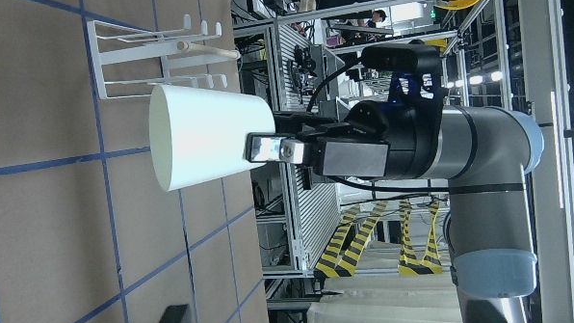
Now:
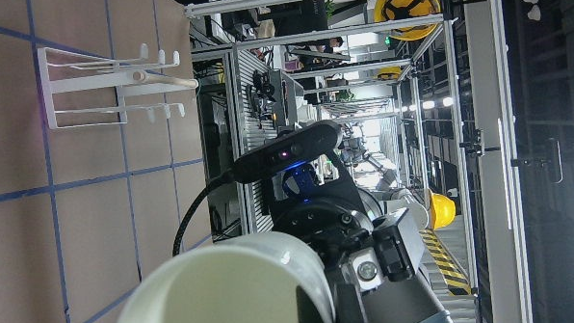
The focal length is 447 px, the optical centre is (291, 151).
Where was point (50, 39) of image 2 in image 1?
[98, 12]
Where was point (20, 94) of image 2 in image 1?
[72, 65]
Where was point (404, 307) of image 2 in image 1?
moved
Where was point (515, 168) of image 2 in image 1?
[569, 139]
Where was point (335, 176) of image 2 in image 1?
moved
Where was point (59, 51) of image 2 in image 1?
[107, 24]
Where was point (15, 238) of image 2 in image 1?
[71, 201]
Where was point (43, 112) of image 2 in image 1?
[94, 82]
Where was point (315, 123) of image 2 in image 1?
moved
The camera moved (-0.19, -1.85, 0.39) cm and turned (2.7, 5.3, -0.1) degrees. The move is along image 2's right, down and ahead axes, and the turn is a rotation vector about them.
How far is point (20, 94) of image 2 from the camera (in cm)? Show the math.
Match in image 1: (72, 65)
Lens distortion: small
With the camera's turn undone = (72, 65) rotated by (-2.7, -5.3, 0.1) degrees = (20, 82)
Disparity in y = 82 - 94 = -12 px
Pixels from centre = 82 - 151 = -69 px
Depth = (focal length · move down - pixels from centre · move ahead) / disparity = (447 · (-1.85) - (-69) · 0.39) / (-12) = (-826.95 - (-26.91)) / (-12) = -800.04 / (-12) = 66.7 cm
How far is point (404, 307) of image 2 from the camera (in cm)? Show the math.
Match in image 1: it moved, so can't triangulate
Depth ≈ 40.5 cm
